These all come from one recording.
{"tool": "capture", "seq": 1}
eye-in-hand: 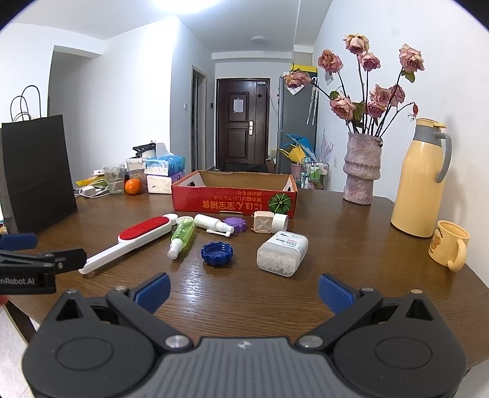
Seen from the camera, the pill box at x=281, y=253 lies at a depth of 0.3 m.
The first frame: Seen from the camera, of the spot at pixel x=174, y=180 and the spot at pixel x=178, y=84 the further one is the spot at pixel x=178, y=84.
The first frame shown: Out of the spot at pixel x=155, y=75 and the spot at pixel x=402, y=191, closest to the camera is the spot at pixel x=402, y=191.
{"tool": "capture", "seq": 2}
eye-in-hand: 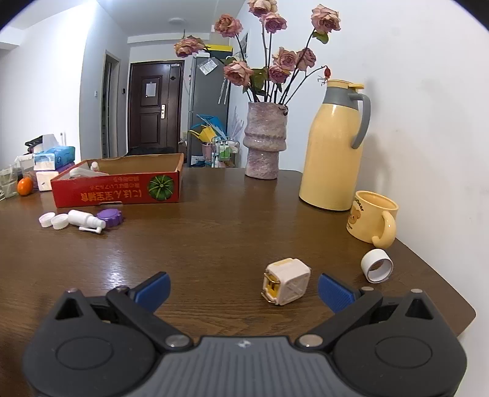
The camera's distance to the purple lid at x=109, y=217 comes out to 0.4 m.
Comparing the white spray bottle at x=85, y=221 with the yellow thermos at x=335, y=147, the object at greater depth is the yellow thermos.
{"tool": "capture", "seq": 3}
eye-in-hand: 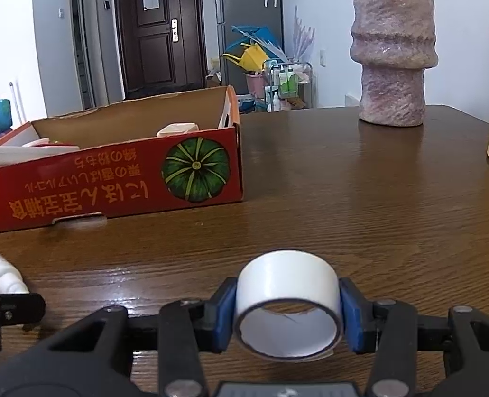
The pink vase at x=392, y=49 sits 0.4 m from the camera.
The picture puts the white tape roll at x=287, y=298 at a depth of 0.1 m.
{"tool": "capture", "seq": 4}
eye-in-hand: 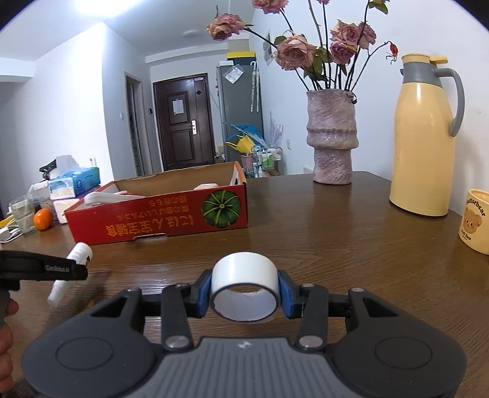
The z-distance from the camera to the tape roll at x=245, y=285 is 0.1 m.
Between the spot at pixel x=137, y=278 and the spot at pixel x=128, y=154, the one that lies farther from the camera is the spot at pixel x=128, y=154.
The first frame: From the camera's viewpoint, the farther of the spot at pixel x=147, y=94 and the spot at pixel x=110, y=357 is the spot at pixel x=147, y=94.
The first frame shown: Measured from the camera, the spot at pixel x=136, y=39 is 2.3 m away.
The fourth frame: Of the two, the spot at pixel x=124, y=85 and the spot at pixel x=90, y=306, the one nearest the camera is the spot at pixel x=90, y=306.
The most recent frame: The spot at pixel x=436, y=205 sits 0.3 m from the camera.
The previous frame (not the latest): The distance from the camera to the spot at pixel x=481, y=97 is 0.6 m.
